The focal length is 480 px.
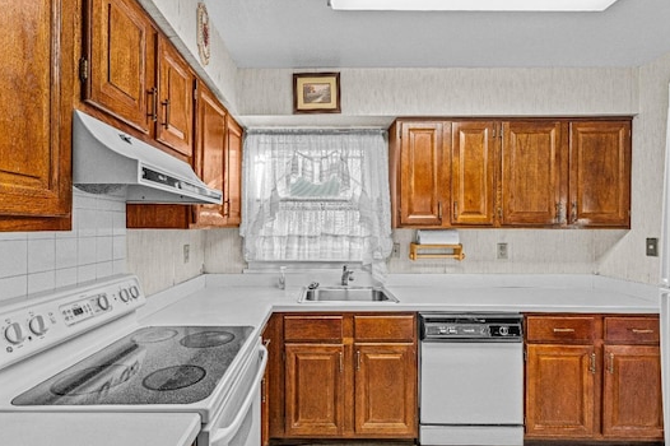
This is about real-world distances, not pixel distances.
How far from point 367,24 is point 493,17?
65 cm

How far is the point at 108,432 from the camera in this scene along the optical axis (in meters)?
1.02

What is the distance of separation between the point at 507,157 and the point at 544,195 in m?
0.35

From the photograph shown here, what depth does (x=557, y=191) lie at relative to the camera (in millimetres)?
3230

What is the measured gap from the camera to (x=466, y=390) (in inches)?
110

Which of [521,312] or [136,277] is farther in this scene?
[521,312]

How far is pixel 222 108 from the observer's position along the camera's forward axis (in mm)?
2778

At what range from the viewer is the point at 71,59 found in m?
1.10

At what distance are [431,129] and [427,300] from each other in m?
1.15

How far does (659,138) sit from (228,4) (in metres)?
2.68

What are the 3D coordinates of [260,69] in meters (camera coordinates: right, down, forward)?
(-0.52, -1.06, 3.30)

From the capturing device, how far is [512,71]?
3.32m

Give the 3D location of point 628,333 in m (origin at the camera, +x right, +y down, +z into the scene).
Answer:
(1.72, 0.65, 2.85)

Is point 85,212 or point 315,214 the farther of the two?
point 315,214

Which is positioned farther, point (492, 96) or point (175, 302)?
point (492, 96)

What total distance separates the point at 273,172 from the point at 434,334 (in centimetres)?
160

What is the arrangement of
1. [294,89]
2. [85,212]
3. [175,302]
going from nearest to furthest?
[85,212] → [175,302] → [294,89]

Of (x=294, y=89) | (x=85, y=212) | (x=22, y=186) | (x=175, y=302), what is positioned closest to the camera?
(x=22, y=186)

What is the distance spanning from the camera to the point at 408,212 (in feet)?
10.6

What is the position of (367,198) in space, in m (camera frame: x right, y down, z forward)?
(0.23, -0.18, 3.46)

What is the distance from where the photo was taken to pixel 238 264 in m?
3.54

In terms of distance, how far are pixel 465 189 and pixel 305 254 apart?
1.22m

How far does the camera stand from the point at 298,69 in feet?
10.8
